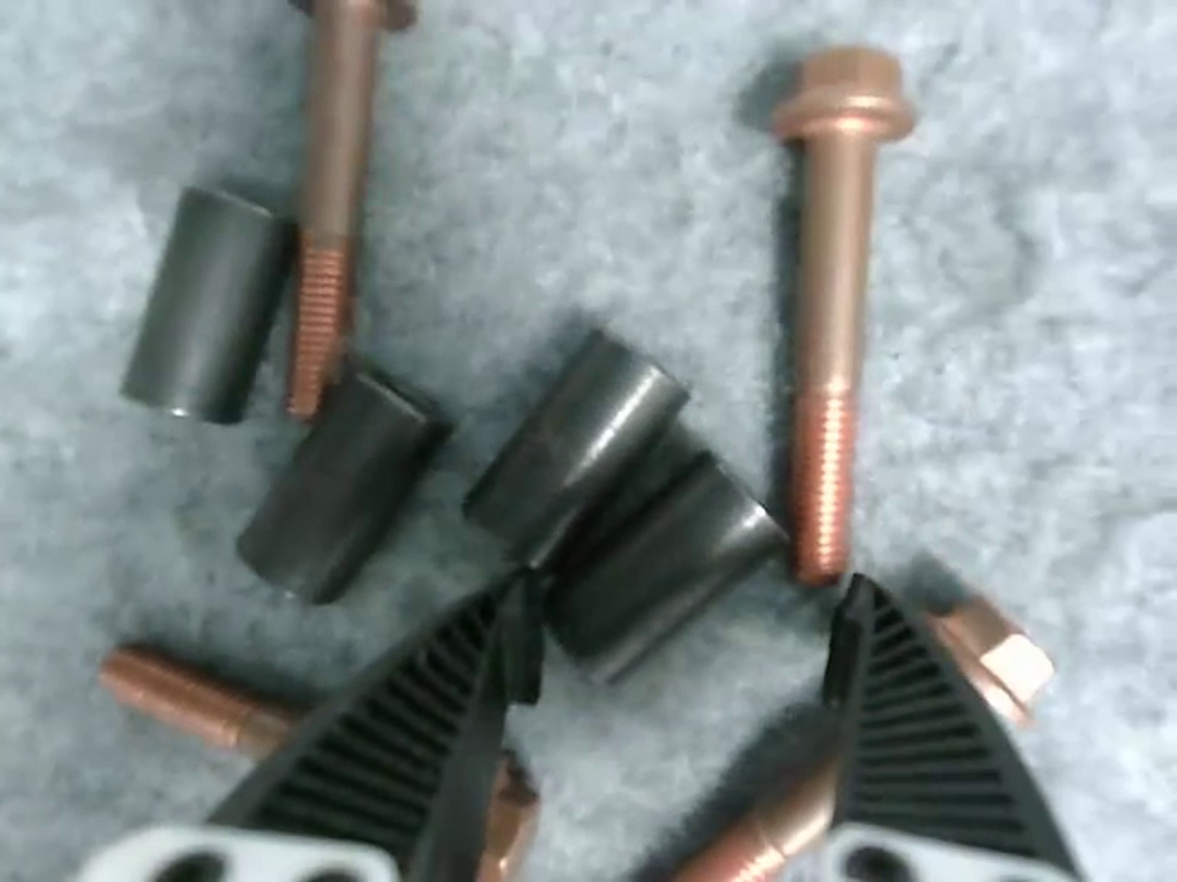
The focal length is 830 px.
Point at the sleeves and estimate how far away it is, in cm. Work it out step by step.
Position in the image: (341, 482)
Endpoints: (283, 587), (401, 392)
Size in the image = sqrt((401 - 283)^2 + (587 - 392)^2) = 228 px
Actual size: about 3.2 cm
Depth = focal length * actual size / size in the image = 830 * 3.2 / 228 = 11.6 cm
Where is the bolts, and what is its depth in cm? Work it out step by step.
Position in the image: (837, 276)
Endpoints: (843, 46), (843, 572)
Size in the image = 572 - 46 = 526 px
Actual size: about 7.2 cm
Depth = focal length * actual size / size in the image = 830 * 7.2 / 526 = 11.4 cm
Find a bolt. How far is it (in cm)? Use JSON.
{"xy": [333, 184], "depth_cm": 12.5}
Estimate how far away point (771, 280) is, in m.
0.123
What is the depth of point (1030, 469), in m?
0.118
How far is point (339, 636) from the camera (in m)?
0.130
